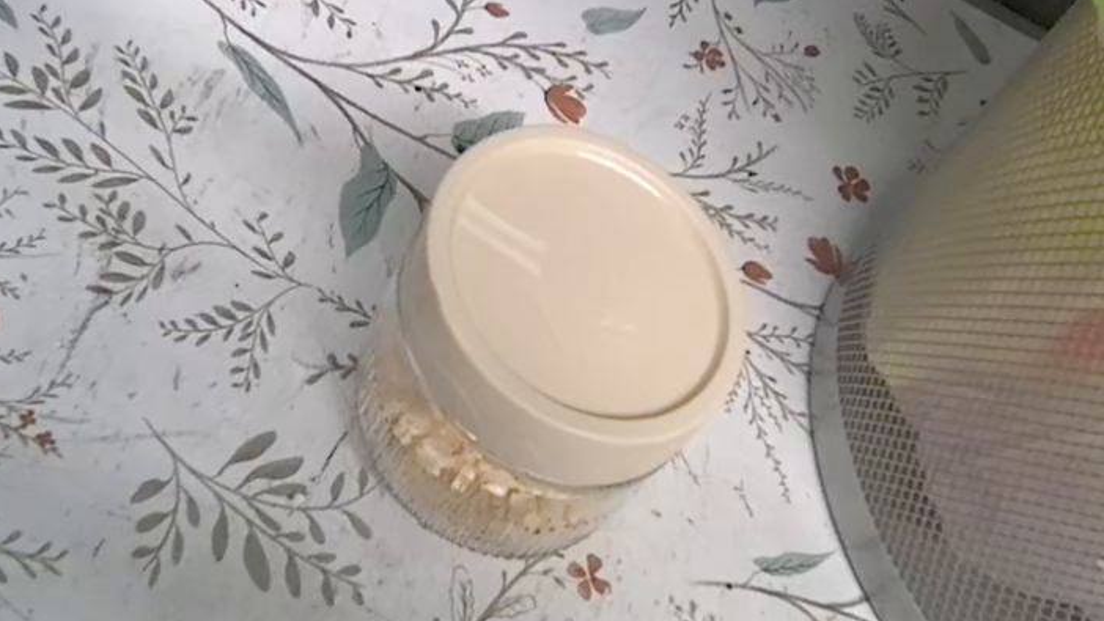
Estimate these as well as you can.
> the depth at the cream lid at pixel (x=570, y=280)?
approx. 0.235 m
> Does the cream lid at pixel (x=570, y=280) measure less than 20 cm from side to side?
yep
